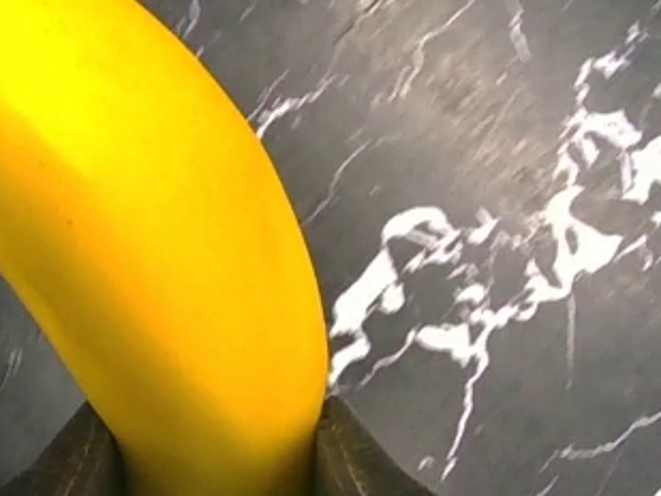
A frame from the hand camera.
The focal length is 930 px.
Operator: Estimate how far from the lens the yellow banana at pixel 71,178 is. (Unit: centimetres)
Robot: Its depth is about 10.1 centimetres.
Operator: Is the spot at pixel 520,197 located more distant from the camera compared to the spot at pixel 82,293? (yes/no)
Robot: yes
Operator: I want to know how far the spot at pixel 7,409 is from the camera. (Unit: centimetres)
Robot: The camera is 30.7 centimetres from the spot at pixel 7,409.
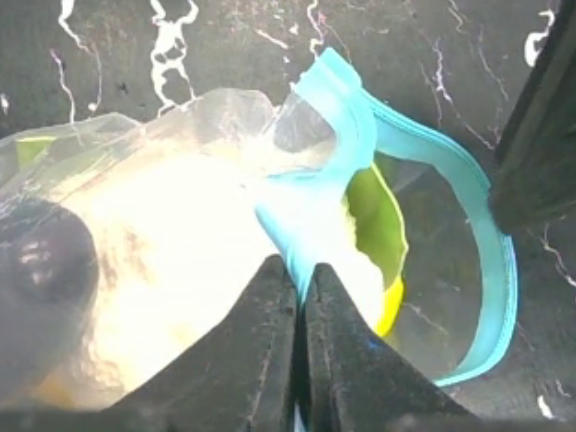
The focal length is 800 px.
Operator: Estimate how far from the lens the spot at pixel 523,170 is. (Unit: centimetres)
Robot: Its depth is about 23.9 centimetres.
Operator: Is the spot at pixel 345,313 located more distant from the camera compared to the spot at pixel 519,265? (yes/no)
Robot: no
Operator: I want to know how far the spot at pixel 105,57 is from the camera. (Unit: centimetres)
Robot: The camera is 35.9 centimetres from the spot at pixel 105,57.
